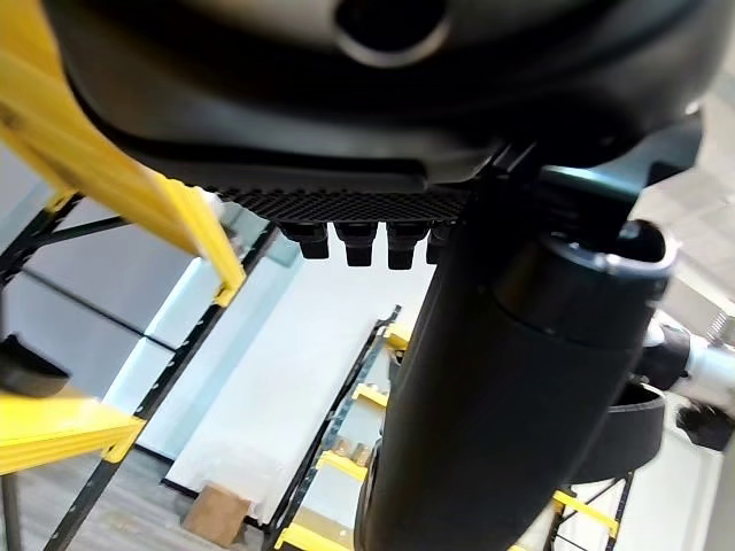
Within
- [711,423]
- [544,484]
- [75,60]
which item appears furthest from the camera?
[711,423]

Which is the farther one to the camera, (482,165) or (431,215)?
(431,215)

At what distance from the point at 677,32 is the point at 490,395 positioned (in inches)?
2.14

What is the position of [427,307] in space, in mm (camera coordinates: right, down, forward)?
(9, 4, 70)

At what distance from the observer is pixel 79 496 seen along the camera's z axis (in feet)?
2.186

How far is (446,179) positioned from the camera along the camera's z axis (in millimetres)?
60

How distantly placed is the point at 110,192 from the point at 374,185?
85.1cm

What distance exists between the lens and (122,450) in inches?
27.77

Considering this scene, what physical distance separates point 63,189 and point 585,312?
1097mm

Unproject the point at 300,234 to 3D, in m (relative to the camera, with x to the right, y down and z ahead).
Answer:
(-0.033, -0.021, 0.135)

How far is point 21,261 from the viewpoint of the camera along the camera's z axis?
2.440 ft

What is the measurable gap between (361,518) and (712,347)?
368mm

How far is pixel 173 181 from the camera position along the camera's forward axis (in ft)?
1.642

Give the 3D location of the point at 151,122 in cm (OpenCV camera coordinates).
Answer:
(-3.6, -2.6, 5.3)

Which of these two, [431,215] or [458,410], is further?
[431,215]

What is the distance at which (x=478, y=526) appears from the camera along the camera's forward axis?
7.2cm

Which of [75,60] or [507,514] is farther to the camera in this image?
[507,514]

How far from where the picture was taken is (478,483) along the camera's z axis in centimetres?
6.7

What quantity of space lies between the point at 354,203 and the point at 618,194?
5.1 centimetres

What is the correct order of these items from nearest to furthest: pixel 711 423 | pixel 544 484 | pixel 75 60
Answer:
pixel 75 60 → pixel 544 484 → pixel 711 423

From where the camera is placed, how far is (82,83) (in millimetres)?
48

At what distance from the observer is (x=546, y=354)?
55 millimetres

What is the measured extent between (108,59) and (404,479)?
86mm
